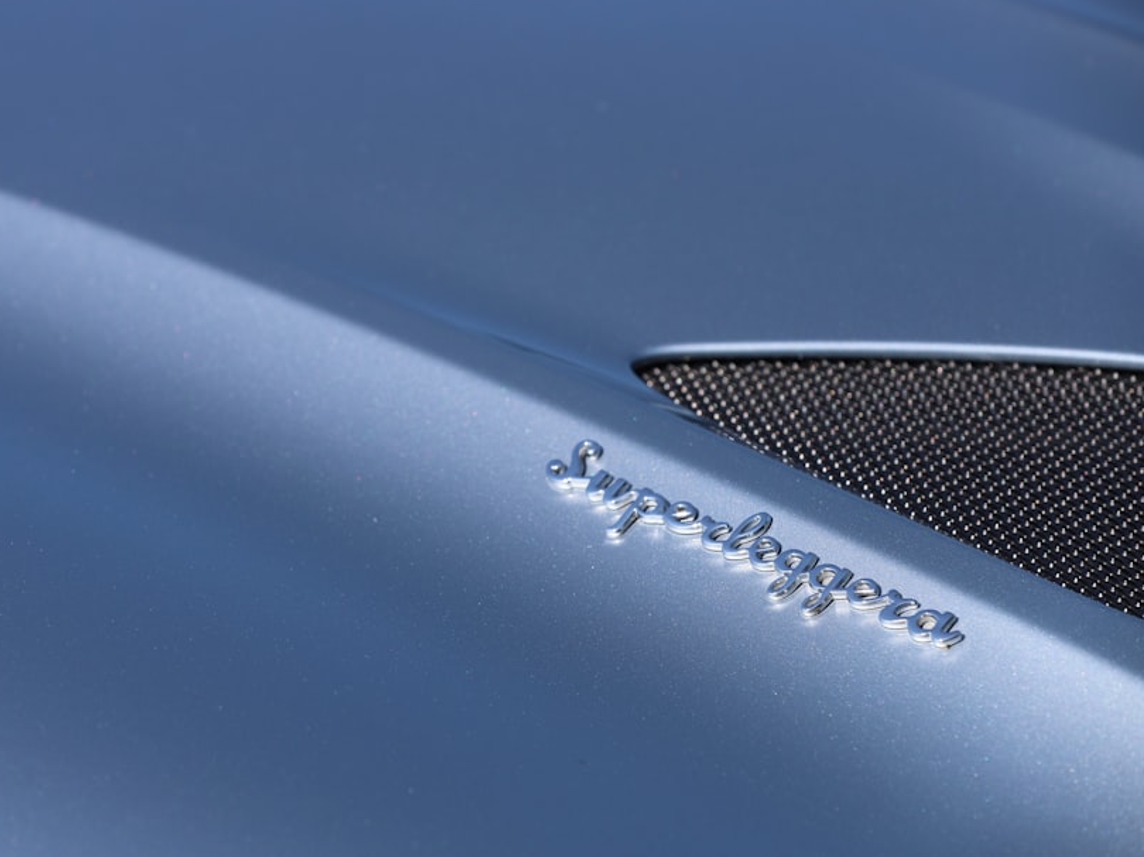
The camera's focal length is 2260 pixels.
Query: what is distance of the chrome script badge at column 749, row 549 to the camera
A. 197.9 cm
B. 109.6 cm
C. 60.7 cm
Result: C
